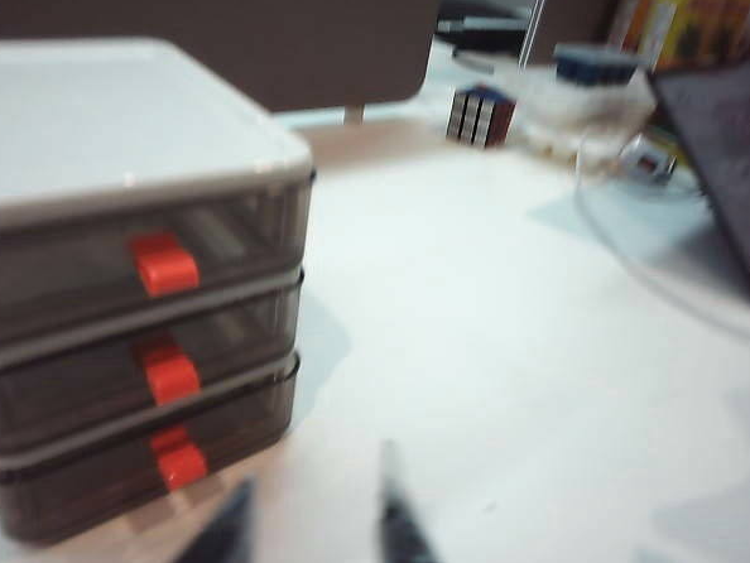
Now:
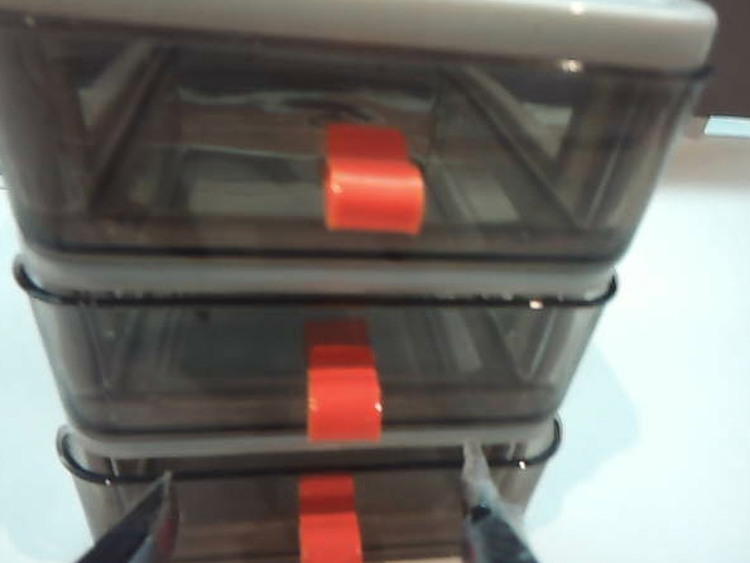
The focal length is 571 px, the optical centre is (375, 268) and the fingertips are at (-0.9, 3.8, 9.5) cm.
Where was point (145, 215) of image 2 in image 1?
[25, 314]
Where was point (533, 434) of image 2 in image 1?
[285, 362]
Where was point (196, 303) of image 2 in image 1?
[63, 355]
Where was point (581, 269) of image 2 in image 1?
[285, 271]
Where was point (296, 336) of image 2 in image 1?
[130, 354]
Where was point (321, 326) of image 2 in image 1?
[145, 344]
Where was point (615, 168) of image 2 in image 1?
[286, 219]
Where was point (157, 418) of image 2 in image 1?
[44, 432]
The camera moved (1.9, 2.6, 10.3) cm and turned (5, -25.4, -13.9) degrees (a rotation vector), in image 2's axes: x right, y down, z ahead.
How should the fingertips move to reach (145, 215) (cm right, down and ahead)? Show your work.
Match in image 1: (25, 314)
Lens distortion: small
Without the rotation = (25, 314) rotated by (-5, 25.4, 13.9) degrees = (305, 309)
Parallax in x = 305 - 145 = 160 px
Pixels from centre = 305 - 375 = -70 px
Depth = (focal length × move right - pixels from centre × move ahead) / parallax = (571 × 1.9 - (-70) × 10.3) / 160 = (1084.9 - (-721)) / 160 = 1805.9 / 160 = 11.3 cm
Right of the camera = (x - centre x) × depth / focal length = (145 - 375) × 11.3 / 571 = -4.6 cm
Down from the camera = (y - centre y) × depth / focal length = (215 - 268) × 11.3 / 571 = -1.0 cm
Offset = (right, down, depth) - fingertips = (-4.6, -1.0, 11.3) - (-0.9, 3.8, 9.5) = (-3.7, -4.8, 1.8) cm
Would the fingertips close on that exact spot? no
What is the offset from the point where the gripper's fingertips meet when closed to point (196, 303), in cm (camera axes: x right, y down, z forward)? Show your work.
Match in image 1: (63, 355)
Lens distortion: small
Without the rotation = (63, 355) rotated by (-5, 25.4, 13.9) degrees = (323, 352)
Parallax in x = 323 - 196 = 127 px
Pixels from centre = 323 - 375 = -52 px
Depth = (focal length × move right - pixels from centre × move ahead) / parallax = (571 × 1.9 - (-52) × 10.3) / 127 = (1084.9 - (-535.6)) / 127 = 1620.5 / 127 = 12.8 cm
Right of the camera = (x - centre x) × depth / focal length = (196 - 375) × 12.8 / 571 = -4.0 cm
Down from the camera = (y - centre y) × depth / focal length = (303 - 268) × 12.8 / 571 = 0.8 cm
Offset = (right, down, depth) - fingertips = (-4.0, 0.8, 12.8) - (-0.9, 3.8, 9.5) = (-3.1, -3.0, 3.3) cm
Would the fingertips close on that exact spot? no
